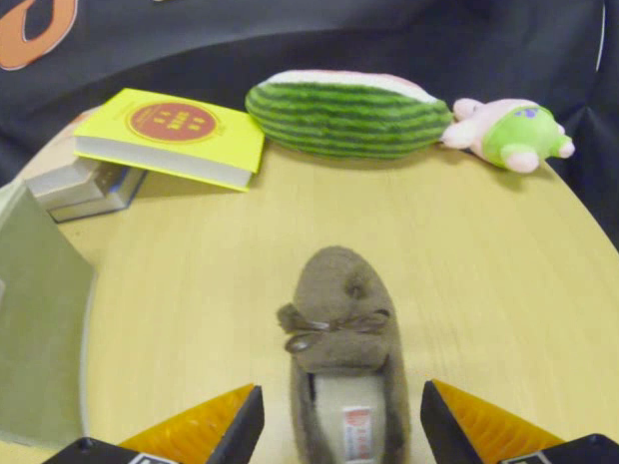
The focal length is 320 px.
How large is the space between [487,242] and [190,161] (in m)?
0.393

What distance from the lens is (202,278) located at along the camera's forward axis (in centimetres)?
32.7

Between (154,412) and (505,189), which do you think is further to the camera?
(505,189)

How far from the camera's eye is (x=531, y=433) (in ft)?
0.229

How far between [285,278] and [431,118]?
1.048ft

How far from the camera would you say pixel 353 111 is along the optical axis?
15.06 inches

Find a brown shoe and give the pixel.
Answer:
(345, 376)

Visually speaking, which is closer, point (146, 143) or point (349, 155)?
point (146, 143)

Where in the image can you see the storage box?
(5, 330)

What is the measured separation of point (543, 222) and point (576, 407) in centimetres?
29.3

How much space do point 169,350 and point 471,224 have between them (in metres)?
0.378

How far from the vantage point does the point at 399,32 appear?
1.779 feet

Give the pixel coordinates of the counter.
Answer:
[510, 276]

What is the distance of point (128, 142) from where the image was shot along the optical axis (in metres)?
0.360

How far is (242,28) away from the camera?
0.522m

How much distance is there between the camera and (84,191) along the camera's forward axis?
1.274 ft

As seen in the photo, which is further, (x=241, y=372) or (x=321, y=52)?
(x=321, y=52)

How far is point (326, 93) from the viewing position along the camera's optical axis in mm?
378

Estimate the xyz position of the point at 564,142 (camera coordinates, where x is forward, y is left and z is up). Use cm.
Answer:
(34.2, -36.5, 16.6)

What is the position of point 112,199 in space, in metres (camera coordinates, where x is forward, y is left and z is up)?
(0.421, 0.301, 0.065)
